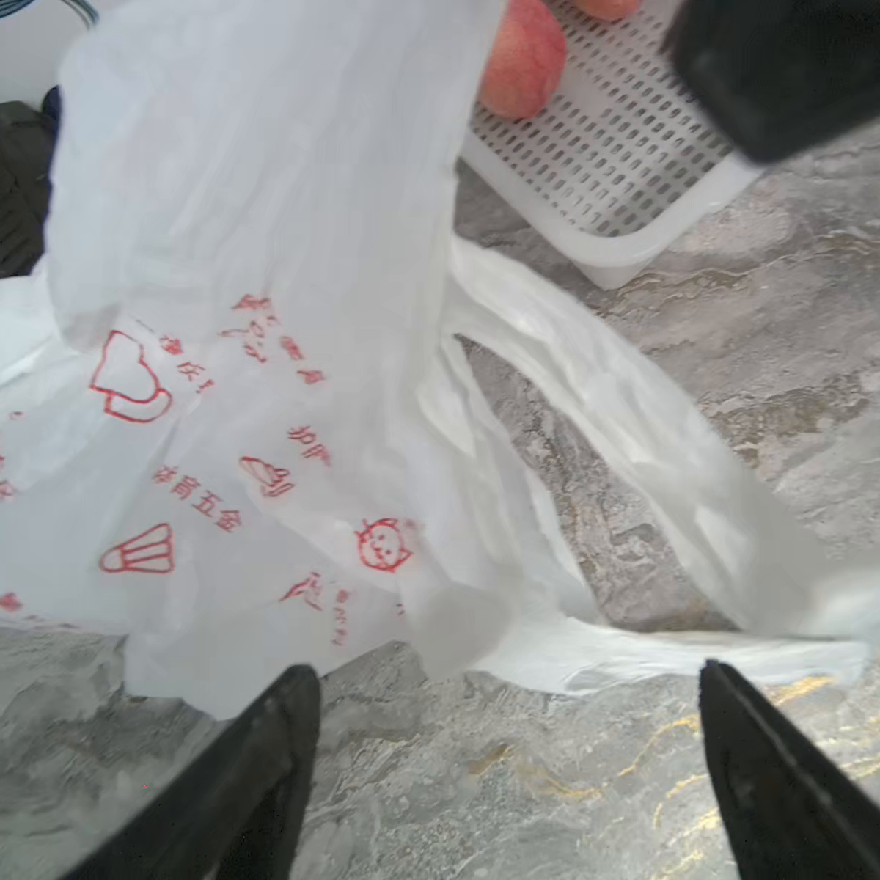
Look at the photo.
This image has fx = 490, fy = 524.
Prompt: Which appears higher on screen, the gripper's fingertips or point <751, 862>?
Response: The gripper's fingertips.

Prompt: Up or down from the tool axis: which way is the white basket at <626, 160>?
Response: up

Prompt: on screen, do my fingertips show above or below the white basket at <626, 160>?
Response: Below.

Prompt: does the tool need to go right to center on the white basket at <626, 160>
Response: Yep.

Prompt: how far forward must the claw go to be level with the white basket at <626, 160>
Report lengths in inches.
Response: 13.2

